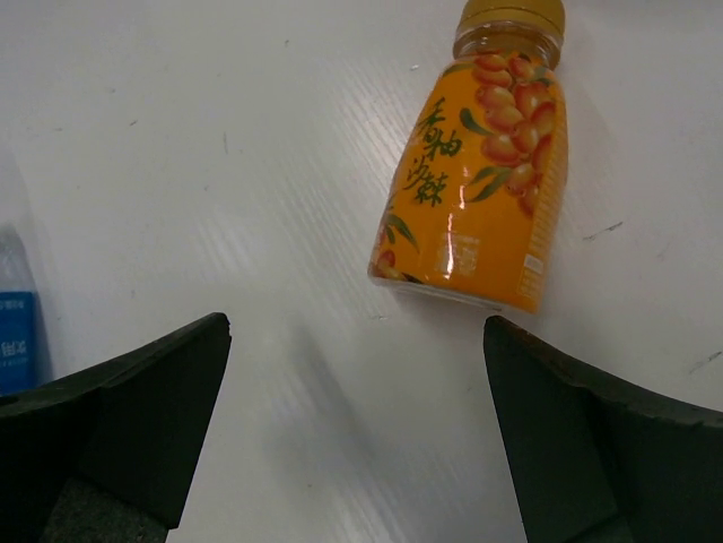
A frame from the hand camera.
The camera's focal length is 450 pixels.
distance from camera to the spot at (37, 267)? 9.6 in
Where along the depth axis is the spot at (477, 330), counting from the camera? 7.6 in
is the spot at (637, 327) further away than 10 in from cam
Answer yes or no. No
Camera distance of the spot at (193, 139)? 8.8 in
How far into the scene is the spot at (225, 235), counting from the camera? 8.7 in
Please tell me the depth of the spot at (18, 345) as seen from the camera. 8.8 in
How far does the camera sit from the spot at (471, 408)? 7.6 in
